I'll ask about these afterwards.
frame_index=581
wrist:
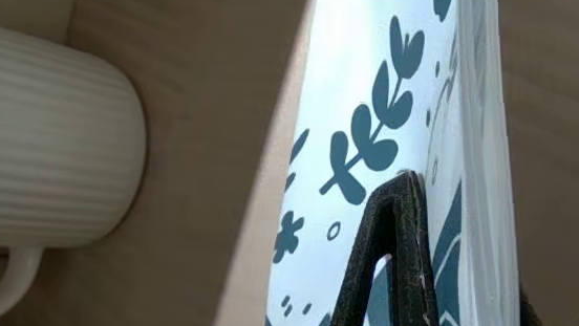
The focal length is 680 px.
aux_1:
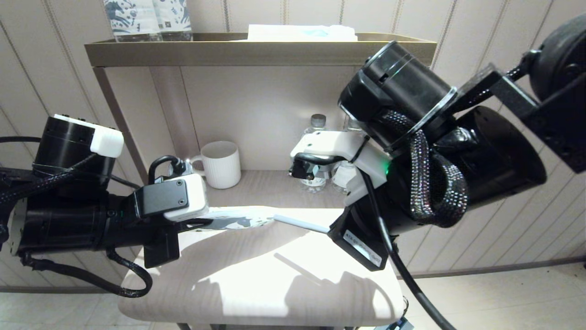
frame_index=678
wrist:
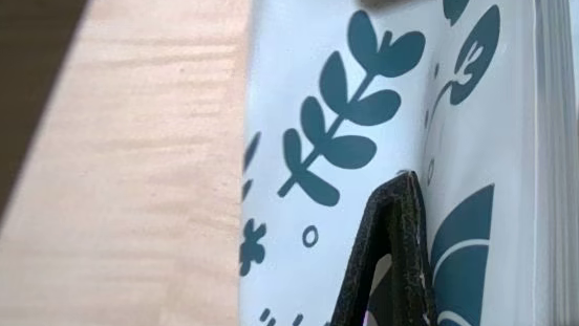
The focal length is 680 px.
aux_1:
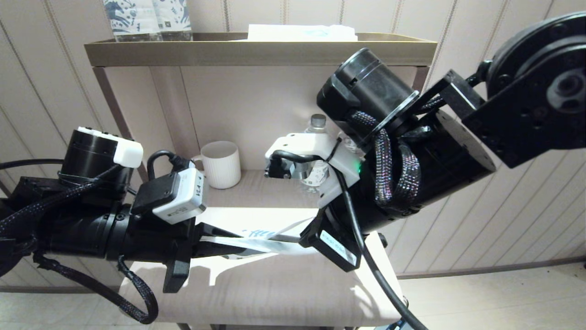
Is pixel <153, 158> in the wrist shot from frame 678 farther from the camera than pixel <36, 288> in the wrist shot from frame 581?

No.

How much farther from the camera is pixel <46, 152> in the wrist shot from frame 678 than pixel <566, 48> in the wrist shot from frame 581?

8.6 centimeters.

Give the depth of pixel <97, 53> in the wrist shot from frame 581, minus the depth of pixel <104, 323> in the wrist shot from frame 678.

10.3 centimeters.

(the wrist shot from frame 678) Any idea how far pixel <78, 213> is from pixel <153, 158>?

3.6 centimeters.

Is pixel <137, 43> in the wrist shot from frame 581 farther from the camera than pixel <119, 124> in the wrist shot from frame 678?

Yes.

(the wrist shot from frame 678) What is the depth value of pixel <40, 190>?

28.2 centimeters.

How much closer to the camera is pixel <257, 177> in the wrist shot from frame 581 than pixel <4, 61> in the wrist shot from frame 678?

4.4 centimeters.

